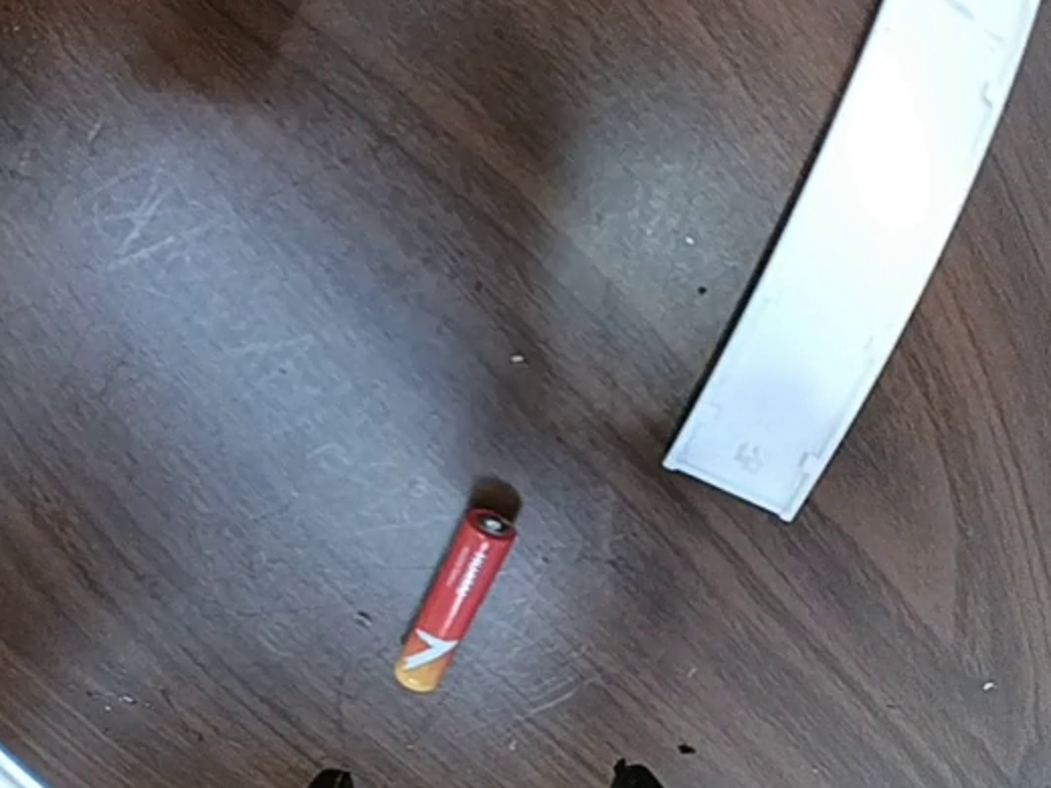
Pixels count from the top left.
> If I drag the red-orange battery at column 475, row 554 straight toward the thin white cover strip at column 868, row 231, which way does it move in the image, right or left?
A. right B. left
A
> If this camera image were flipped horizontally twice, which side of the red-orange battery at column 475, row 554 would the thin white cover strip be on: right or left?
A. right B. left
A
